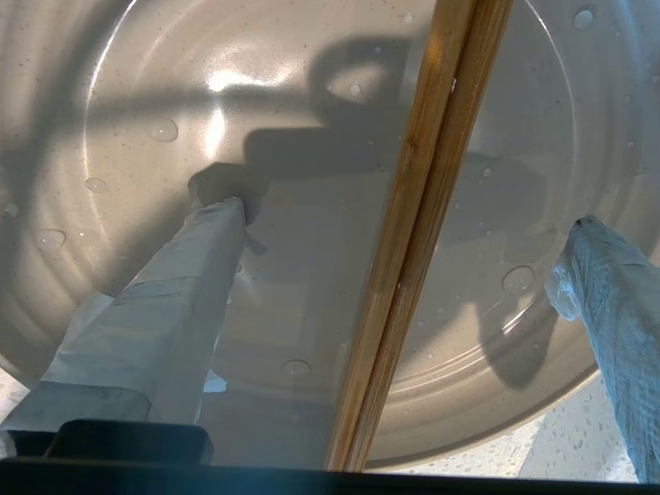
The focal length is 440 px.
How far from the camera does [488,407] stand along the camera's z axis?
0.518 feet

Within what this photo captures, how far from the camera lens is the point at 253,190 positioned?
13.3cm

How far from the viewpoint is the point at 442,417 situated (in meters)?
0.162

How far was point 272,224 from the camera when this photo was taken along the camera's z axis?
137 millimetres

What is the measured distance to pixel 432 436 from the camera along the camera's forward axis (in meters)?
0.162

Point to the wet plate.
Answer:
[308, 130]

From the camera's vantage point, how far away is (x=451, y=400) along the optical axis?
16.1 centimetres
